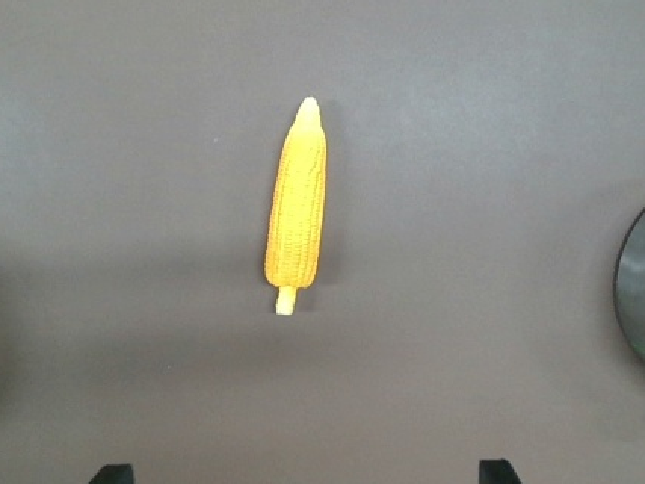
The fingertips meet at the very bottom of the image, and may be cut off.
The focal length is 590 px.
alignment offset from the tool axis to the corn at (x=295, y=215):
3.4 cm left / 5.3 cm up.
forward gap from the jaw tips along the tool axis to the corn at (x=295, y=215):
39.2 cm.
